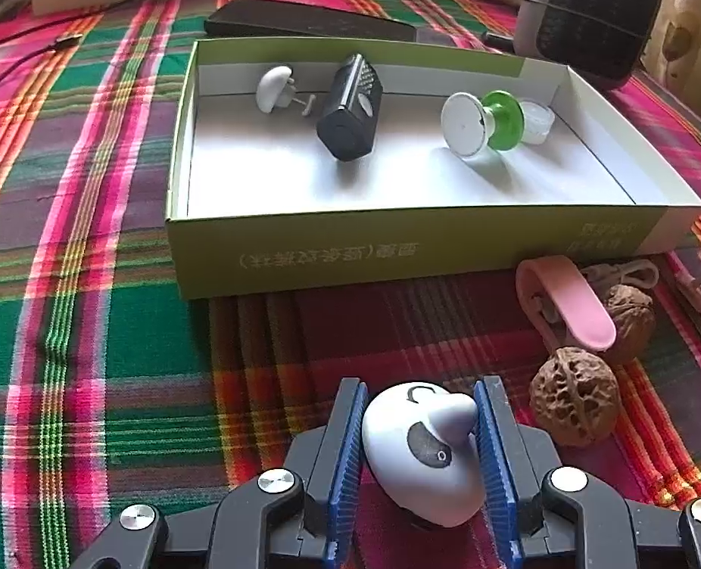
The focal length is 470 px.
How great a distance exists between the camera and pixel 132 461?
11.9 cm

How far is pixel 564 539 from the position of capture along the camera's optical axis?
0.062 metres

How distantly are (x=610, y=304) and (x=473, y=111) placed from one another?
0.115 metres

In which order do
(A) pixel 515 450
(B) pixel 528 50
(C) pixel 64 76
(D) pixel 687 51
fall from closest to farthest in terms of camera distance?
1. (A) pixel 515 450
2. (C) pixel 64 76
3. (B) pixel 528 50
4. (D) pixel 687 51

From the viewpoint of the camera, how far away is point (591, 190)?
23.2 cm

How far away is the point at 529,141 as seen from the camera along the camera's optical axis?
25.2 centimetres

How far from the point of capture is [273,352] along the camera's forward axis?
0.149m

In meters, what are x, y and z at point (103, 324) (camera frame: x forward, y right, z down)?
(0.146, -0.086, 0.014)

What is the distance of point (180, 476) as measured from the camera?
4.68 inches

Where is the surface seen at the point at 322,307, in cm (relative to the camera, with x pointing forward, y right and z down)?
(16.2, -1.0, 0.8)

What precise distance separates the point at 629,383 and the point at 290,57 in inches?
9.05

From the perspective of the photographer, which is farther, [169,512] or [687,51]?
[687,51]

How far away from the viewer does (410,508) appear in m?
0.099

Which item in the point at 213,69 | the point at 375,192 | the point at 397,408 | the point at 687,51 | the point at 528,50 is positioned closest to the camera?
the point at 397,408

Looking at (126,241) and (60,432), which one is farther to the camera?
(126,241)

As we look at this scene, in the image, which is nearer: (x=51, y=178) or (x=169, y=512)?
(x=169, y=512)

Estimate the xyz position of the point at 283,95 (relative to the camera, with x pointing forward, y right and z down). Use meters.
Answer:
(0.221, -0.036, -0.094)

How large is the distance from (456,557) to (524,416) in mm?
54

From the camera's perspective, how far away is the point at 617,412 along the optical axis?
0.123 metres

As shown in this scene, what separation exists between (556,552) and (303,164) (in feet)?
0.609

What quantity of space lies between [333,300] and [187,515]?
10.1 centimetres

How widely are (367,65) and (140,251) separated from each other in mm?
152

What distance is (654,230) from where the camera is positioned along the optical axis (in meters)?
0.185
